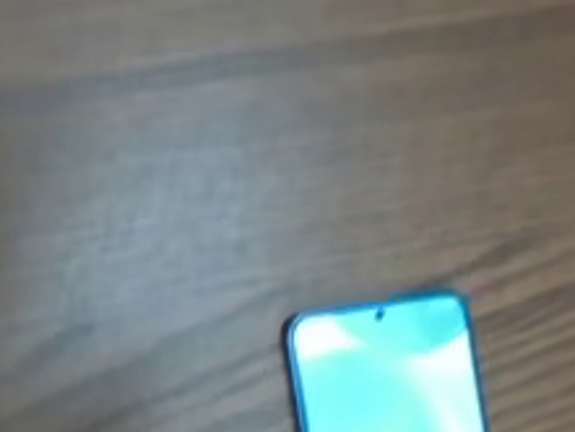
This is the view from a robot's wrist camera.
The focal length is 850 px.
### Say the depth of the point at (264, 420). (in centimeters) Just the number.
31.5

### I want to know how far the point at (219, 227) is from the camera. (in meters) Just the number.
0.317

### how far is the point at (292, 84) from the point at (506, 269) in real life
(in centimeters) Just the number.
11.4

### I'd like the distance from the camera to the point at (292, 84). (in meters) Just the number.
0.332

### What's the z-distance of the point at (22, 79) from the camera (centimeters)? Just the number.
30.2

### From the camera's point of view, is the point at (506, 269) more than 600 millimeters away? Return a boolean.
False

